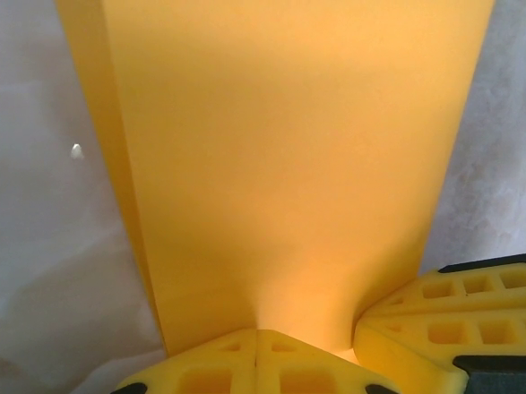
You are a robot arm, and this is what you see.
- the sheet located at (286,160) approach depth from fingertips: 1.2 centimetres
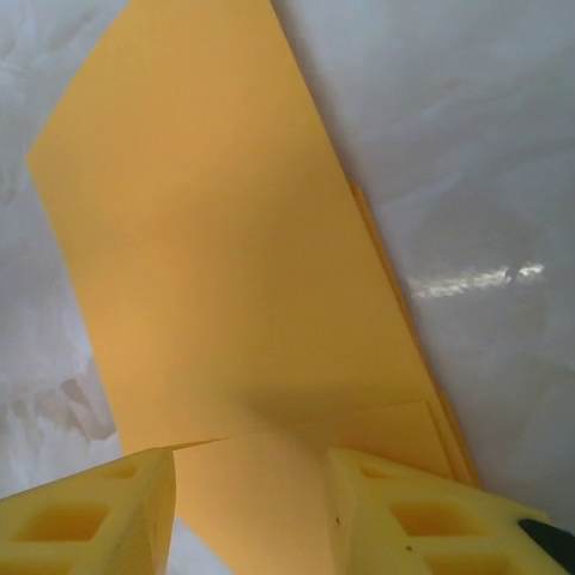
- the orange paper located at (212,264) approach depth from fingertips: 3.4 centimetres
